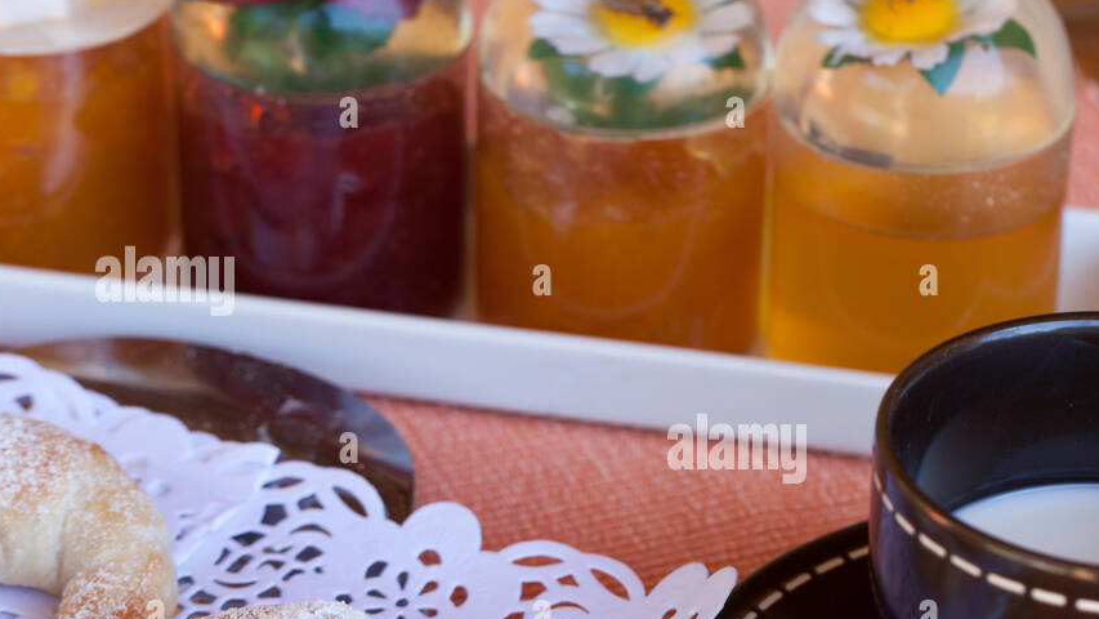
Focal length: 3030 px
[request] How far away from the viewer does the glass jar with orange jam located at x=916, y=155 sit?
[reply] around 0.661 m
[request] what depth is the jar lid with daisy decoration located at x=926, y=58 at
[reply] around 0.655 m
